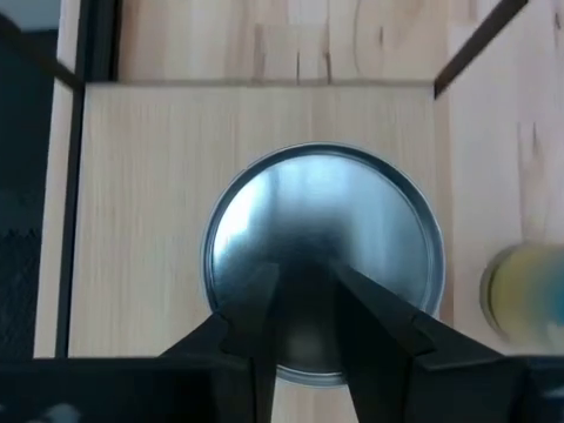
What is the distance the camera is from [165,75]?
0.266m

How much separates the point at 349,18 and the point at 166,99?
0.473ft

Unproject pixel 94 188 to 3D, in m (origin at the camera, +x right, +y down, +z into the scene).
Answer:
(-0.106, -0.013, 0.210)

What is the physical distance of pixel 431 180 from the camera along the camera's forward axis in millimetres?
209

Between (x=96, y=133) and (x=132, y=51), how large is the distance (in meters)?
0.089

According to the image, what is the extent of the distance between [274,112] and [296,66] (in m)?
0.070

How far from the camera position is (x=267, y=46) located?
26.8 centimetres

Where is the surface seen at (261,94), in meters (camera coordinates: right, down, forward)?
(-0.012, -0.066, 0.216)

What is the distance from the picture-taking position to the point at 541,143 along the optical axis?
256 millimetres

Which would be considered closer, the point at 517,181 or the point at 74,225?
the point at 74,225

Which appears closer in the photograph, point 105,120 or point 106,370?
point 106,370

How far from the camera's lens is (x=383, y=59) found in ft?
0.870

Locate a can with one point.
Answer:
(323, 254)

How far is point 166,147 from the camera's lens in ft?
0.700

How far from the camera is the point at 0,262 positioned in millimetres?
463

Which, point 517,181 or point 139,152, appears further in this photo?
point 517,181

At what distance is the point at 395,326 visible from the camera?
0.069 metres
